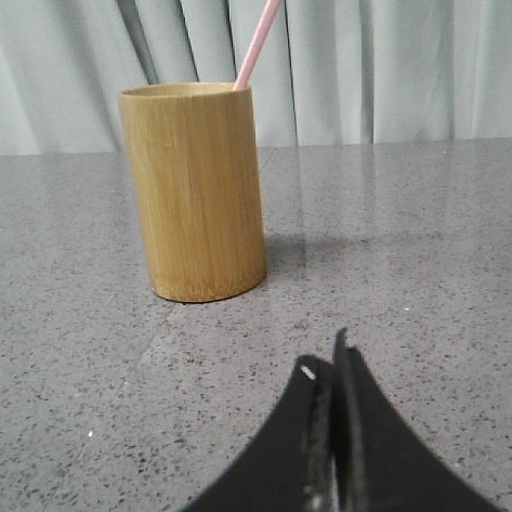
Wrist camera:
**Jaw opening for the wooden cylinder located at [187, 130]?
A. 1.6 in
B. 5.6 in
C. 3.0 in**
C

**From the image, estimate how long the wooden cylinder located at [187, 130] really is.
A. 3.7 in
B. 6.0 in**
B

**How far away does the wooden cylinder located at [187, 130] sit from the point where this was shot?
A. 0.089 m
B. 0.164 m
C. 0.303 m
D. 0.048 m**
C

